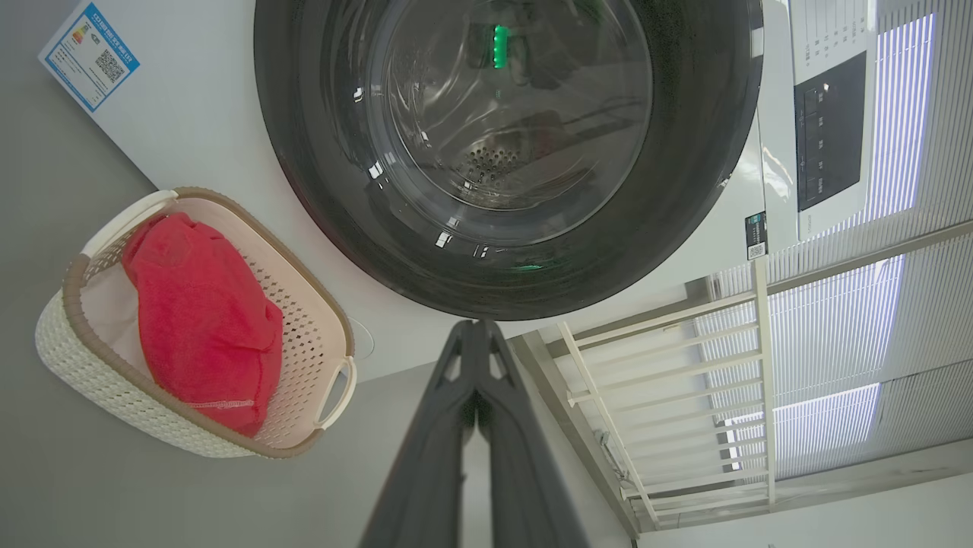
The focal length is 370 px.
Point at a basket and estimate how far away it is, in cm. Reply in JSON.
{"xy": [191, 434], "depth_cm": 36.6}
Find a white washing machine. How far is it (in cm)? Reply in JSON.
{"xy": [511, 160], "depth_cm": 46.5}
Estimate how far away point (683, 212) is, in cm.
40.9
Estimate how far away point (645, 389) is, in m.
1.904
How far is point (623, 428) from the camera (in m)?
2.087
